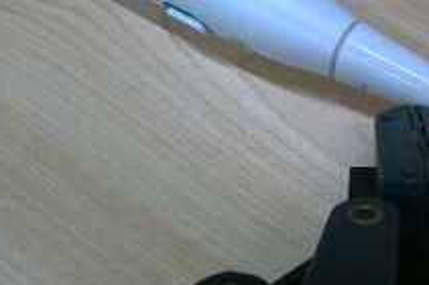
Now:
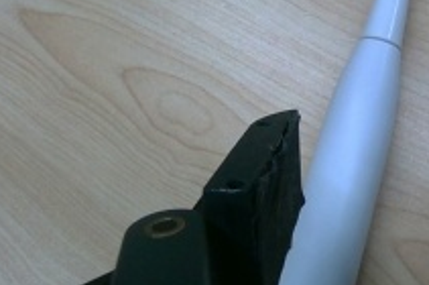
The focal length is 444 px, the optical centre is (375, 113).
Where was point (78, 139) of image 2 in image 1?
out of view
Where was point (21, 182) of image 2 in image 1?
out of view
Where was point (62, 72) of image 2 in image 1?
out of view
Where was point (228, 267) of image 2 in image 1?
on the gripper
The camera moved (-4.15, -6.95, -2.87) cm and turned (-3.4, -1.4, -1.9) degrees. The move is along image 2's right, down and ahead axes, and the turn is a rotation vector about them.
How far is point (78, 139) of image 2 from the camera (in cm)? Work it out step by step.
Same point in image 1: out of view, so can't triangulate
Estimated depth ≈ 17.1 cm
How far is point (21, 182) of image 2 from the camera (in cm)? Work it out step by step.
Same point in image 1: out of view, so can't triangulate
Estimated depth ≈ 16.8 cm
